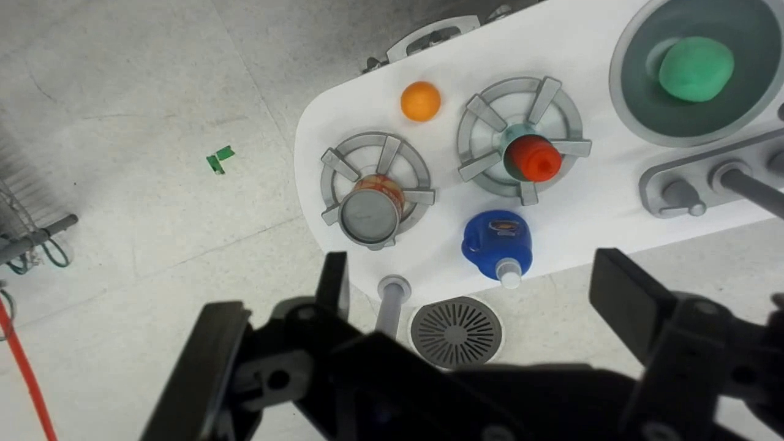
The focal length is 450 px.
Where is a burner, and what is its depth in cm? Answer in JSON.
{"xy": [499, 123], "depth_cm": 47.9}
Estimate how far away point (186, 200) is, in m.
1.085
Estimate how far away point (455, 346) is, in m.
1.150
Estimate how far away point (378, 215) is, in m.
0.473
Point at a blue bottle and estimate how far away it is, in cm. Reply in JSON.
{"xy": [497, 236], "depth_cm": 47.2}
